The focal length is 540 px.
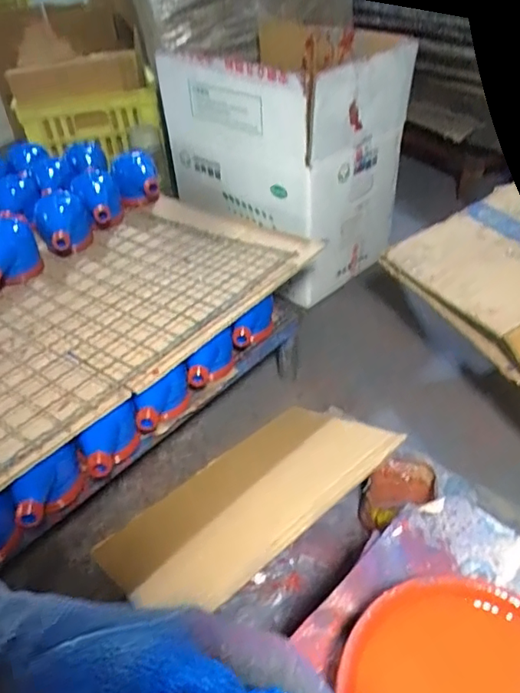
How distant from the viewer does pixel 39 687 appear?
0.198m

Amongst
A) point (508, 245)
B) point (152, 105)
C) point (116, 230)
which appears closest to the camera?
point (508, 245)

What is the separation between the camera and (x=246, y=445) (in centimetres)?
84.6

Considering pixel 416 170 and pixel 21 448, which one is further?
pixel 416 170

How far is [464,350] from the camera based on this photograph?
1.059 meters

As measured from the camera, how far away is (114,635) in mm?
206

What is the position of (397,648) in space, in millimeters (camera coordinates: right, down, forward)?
(101, 221, 395)

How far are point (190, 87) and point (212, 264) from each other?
1.466 ft

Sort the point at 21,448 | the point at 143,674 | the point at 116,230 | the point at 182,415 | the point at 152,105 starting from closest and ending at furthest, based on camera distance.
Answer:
1. the point at 143,674
2. the point at 21,448
3. the point at 182,415
4. the point at 116,230
5. the point at 152,105

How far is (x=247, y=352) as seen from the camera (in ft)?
2.690

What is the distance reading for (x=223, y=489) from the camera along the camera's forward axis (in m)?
0.796

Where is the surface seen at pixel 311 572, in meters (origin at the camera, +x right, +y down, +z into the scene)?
(0.066, 0.287, 0.687)

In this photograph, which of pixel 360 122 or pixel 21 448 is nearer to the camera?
pixel 21 448

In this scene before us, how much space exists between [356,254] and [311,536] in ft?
2.051

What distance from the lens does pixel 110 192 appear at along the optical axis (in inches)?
38.16

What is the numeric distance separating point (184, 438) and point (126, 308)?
0.818 ft

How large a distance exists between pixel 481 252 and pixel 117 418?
598mm

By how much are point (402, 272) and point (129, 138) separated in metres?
0.862

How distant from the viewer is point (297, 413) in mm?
878

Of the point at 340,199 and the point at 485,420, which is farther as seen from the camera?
the point at 340,199

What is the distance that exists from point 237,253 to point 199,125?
1.297 feet

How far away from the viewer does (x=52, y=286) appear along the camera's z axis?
83.5 cm

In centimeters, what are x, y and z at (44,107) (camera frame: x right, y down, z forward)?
(-53.3, -59.2, 134.0)
